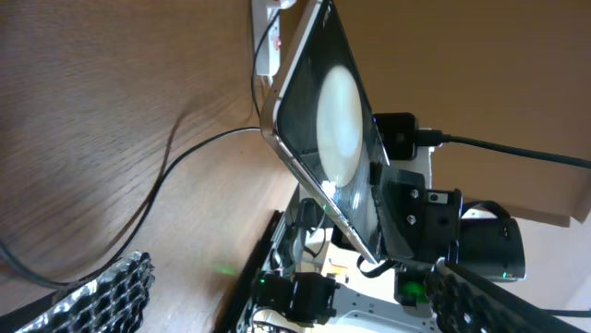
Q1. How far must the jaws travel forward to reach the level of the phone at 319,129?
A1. Along the gripper's pointing direction, the phone at 319,129 lies ahead of the fingertips by 47 mm.

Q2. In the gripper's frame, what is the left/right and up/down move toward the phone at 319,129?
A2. To line the gripper up with the phone at 319,129 in its own frame, it should move 10 mm right and 32 mm up.

